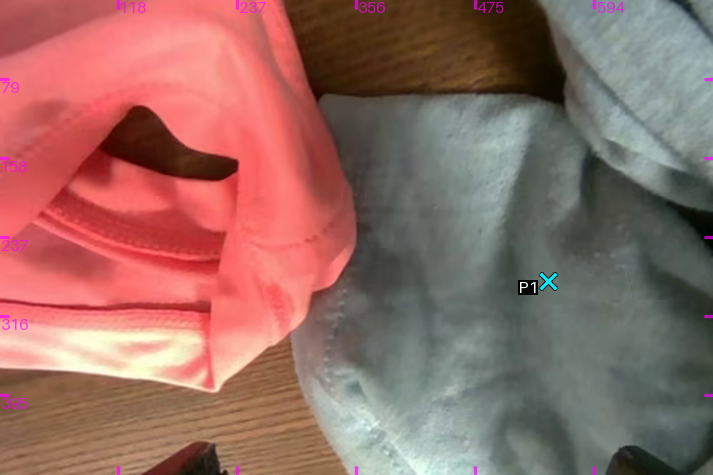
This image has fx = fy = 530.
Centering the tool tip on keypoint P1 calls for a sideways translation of 30 mm right.
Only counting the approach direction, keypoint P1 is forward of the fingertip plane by 36 mm.
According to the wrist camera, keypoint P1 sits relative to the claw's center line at 21 mm up.
